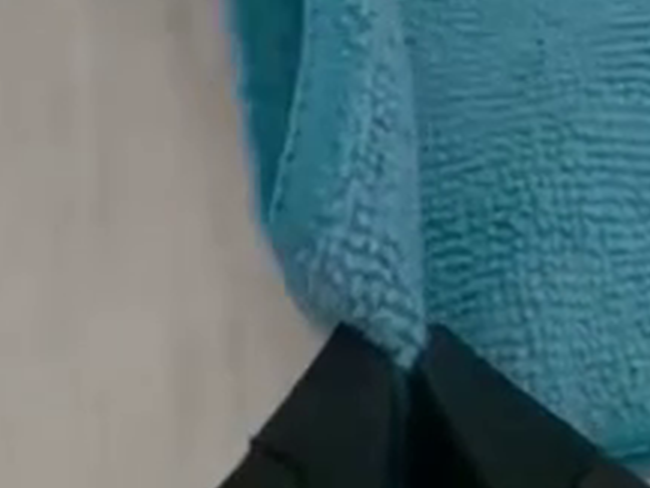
Comparing pixel x=609, y=55 and pixel x=459, y=465, the more distant object is pixel x=609, y=55.
Along the camera's viewing axis, pixel x=22, y=241 is 153 mm out.
From where the picture was taken, pixel x=229, y=133 is about 153 mm away.
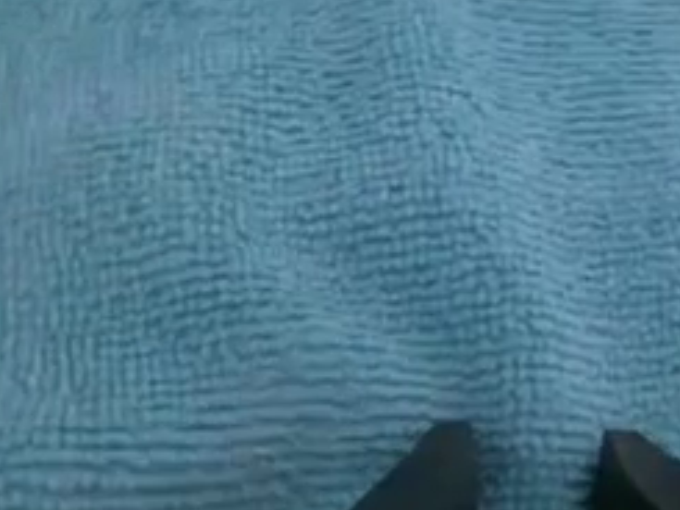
Comparing pixel x=631, y=84 and pixel x=76, y=478, the more distant object is pixel x=631, y=84.
Along the camera's viewing axis, pixel x=587, y=98 is 127 mm out.
From where the picture was taken, pixel x=29, y=76 is about 125 mm away.
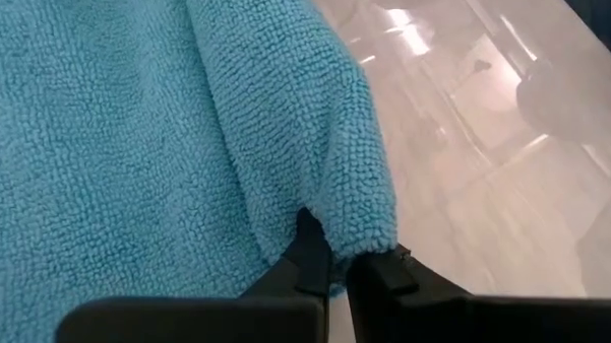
Along the camera's viewing axis, pixel x=78, y=88 is 119 mm out.
From where the picture was taken, pixel x=266, y=162 is about 109 mm away.
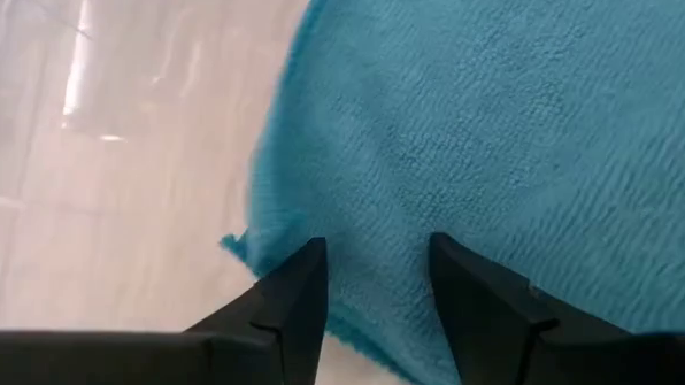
Along the camera's viewing axis, pixel x=229, y=184 is 134 mm out.
From where the picture was taken, pixel x=226, y=25 is about 142 mm away.
